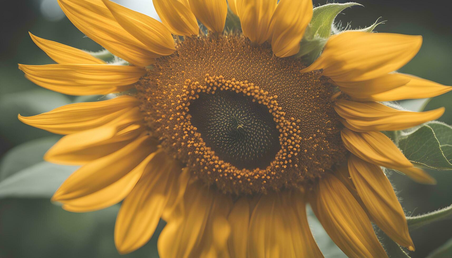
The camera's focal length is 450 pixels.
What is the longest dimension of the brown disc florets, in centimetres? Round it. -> 11 cm
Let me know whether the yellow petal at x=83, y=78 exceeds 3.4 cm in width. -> no
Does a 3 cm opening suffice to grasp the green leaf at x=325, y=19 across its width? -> yes
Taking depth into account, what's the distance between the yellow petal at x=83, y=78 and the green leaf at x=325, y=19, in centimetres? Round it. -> 13 cm
